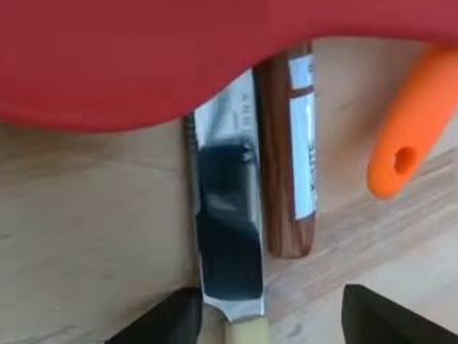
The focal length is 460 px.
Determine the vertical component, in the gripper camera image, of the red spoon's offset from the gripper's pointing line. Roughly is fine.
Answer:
up by 57 mm
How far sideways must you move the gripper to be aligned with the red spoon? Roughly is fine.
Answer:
left by 28 mm
